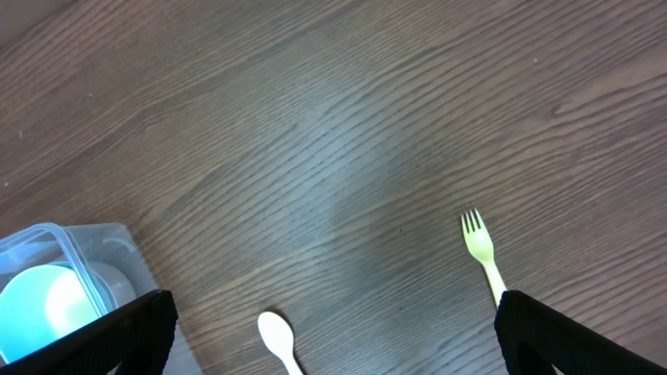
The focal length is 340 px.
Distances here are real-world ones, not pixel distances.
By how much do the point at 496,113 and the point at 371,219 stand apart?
6.79 inches

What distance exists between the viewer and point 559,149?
0.348 metres

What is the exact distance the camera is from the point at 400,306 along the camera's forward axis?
0.365 metres

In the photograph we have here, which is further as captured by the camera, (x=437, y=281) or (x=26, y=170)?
(x=26, y=170)

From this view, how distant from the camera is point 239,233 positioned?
0.379 meters

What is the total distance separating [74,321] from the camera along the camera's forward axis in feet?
1.221

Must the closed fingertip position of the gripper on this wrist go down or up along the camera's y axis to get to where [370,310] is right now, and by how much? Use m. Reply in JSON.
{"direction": "down", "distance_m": 0.101}

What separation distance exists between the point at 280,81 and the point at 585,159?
331 millimetres

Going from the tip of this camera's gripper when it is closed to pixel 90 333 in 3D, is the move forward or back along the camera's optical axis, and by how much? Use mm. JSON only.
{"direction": "back", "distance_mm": 28}

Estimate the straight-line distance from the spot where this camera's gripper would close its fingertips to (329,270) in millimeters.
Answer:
282

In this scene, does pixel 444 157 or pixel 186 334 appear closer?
pixel 444 157

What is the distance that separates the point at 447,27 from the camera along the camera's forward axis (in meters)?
0.356

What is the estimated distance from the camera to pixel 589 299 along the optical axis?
348 millimetres

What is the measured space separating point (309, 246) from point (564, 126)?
0.296 meters

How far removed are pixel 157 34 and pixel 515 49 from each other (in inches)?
15.48

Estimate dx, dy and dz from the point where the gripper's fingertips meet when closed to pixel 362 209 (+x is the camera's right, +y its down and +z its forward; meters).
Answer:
(0.034, -0.009, 0.272)

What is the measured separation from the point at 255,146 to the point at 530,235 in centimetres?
31.0

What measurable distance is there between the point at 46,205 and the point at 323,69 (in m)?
0.365

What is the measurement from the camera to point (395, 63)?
1.186 ft

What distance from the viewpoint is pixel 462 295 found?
359mm

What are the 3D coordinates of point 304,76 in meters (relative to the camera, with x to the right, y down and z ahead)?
(-0.028, -0.120, 0.370)

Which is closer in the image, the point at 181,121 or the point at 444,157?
the point at 444,157

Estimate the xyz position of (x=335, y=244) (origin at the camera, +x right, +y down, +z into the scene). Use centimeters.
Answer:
(0.5, 6.4, 37.0)

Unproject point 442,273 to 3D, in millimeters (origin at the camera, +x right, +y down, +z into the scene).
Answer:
(120, 93, 361)

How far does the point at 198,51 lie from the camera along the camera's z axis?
38.0 centimetres
